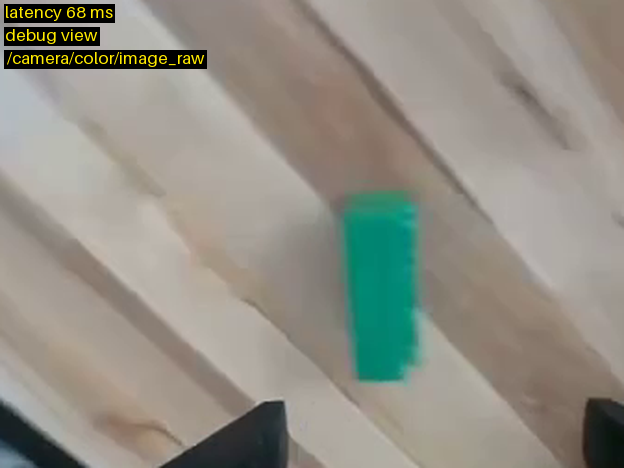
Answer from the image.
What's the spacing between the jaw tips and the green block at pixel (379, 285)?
That's about 10.7 centimeters.

